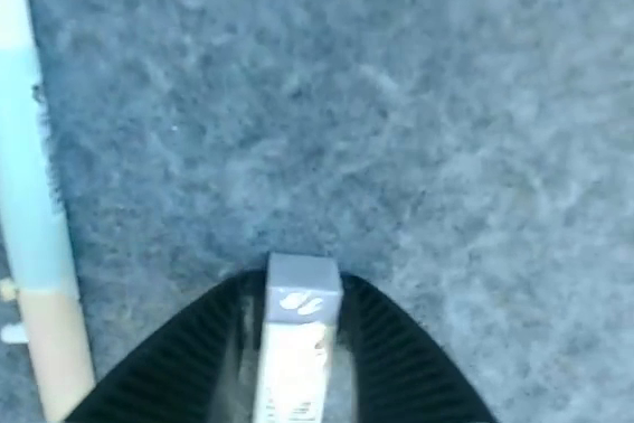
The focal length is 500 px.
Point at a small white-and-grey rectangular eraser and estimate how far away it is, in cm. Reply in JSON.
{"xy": [295, 366], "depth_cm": 11.0}
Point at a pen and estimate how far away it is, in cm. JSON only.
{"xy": [24, 176], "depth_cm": 9.9}
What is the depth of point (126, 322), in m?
0.122
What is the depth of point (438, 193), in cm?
11.0
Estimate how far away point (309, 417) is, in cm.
11.7
